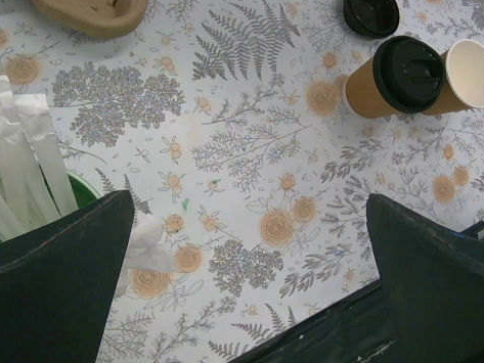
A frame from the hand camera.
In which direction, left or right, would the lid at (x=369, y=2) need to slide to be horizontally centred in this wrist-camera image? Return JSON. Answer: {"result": "left"}
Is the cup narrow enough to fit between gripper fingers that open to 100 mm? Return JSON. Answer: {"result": true}
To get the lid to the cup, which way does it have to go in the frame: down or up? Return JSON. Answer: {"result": "down"}
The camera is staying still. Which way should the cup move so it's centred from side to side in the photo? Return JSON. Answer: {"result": "left"}
